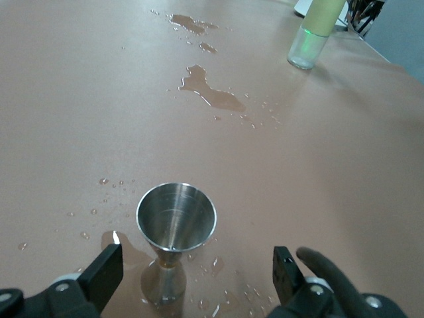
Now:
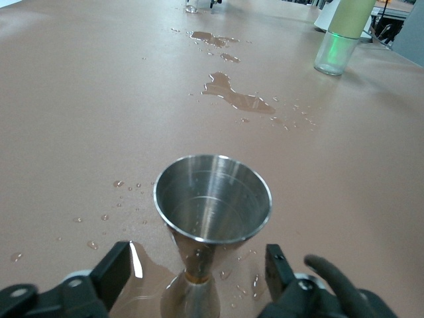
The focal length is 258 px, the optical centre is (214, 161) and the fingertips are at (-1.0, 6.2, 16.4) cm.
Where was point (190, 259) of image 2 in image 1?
[162, 254]
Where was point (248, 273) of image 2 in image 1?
[209, 256]
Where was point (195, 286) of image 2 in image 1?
[166, 270]
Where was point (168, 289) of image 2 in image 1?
[147, 269]
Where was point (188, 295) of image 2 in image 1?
[161, 276]
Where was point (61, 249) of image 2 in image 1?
[59, 239]
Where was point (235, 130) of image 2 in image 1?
[207, 129]
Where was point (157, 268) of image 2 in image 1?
[138, 253]
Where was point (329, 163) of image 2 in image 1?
[287, 161]
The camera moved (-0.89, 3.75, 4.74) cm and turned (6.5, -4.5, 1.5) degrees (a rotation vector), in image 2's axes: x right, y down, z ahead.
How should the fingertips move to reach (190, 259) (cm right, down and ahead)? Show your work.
In image 1: (162, 254)
Lens distortion: small
With the camera's turn undone = (162, 254) rotated by (-6.5, 4.5, -1.5) degrees = (184, 288)
Disparity in y = 288 - 259 = 29 px
Pixels from centre = 288 - 161 = 127 px
Depth = (focal length * move down - pixels from centre * move ahead) / disparity = (258 * 3.75 - 127 * 4.74) / 29 = (967.5 - 601.98) / 29 = 365.52 / 29 = 12.6 cm
Right of the camera = (x - centre x) * depth / focal length = (190 - 214) * 12.6 / 258 = -1.2 cm
Down from the camera = (y - centre y) * depth / focal length = (259 - 161) * 12.6 / 258 = 4.8 cm
Offset = (right, down, depth) - fingertips = (-1.2, 4.8, 12.6) - (-1.0, 6.2, 16.4) = (-0.2, -1.4, -3.8) cm
Between the fingers? maybe
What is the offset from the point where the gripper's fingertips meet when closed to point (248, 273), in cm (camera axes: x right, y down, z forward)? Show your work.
In image 1: (209, 256)
Lens distortion: small
With the camera's turn undone = (209, 256) rotated by (-6.5, 4.5, -1.5) degrees = (233, 291)
Disparity in y = 291 - 273 = 18 px
Pixels from centre = 291 - 161 = 130 px
Depth = (focal length * move down - pixels from centre * move ahead) / disparity = (258 * 3.75 - 130 * 4.74) / 18 = (967.5 - 616.2) / 18 = 351.3 / 18 = 19.5 cm
Right of the camera = (x - centre x) * depth / focal length = (248 - 214) * 19.5 / 258 = 2.6 cm
Down from the camera = (y - centre y) * depth / focal length = (273 - 161) * 19.5 / 258 = 8.5 cm
Offset = (right, down, depth) - fingertips = (2.6, 8.5, 19.5) - (-1.0, 6.2, 16.4) = (3.6, 2.3, 3.1) cm
Between the fingers? no
